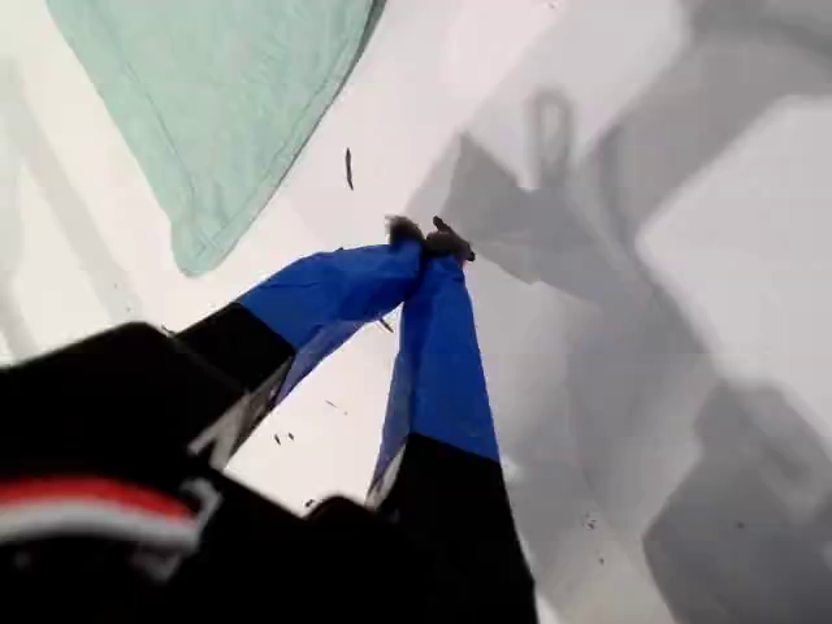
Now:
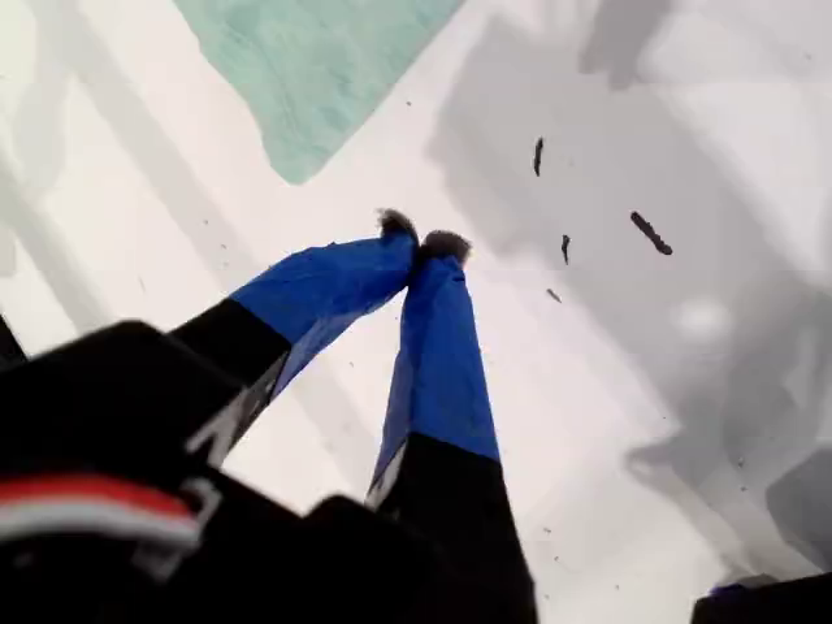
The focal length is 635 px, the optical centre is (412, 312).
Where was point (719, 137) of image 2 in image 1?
[491, 136]
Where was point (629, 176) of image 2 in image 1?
[426, 187]
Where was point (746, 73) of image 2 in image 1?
[503, 68]
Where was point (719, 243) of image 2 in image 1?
[509, 248]
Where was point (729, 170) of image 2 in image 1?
[505, 170]
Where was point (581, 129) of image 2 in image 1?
[382, 146]
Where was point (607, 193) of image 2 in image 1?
[411, 208]
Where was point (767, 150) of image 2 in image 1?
[532, 143]
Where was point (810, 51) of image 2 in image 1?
[551, 36]
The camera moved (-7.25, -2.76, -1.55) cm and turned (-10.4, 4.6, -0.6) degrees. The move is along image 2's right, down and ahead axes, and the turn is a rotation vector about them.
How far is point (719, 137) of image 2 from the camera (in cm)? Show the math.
Match in image 1: (491, 136)
Lens distortion: small
Without the rotation = (491, 136) rotated by (10.4, -4.6, 0.6) degrees = (446, 6)
Shift in x = 446 - 719 = -273 px
Pixels from centre = 446 - 412 = 34 px
Depth = (focal length × move right - pixels from centre × move ahead) / shift = (635 × (-7.25) - 34 × (-1.55)) / (-273) = (-4603.75 - (-52.7)) / (-273) = -4551.05 / (-273) = 16.7 cm
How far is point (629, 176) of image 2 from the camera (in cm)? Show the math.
Match in image 1: (426, 187)
Lens distortion: small
Without the rotation = (426, 187) rotated by (10.4, -4.6, 0.6) degrees = (376, 61)
Shift in x = 376 - 629 = -253 px
Pixels from centre = 376 - 412 = -36 px
Depth = (focal length × move right - pixels from centre × move ahead) / shift = (635 × (-7.25) - (-36) × (-1.55)) / (-253) = (-4603.75 - 55.8) / (-253) = -4659.55 / (-253) = 18.4 cm
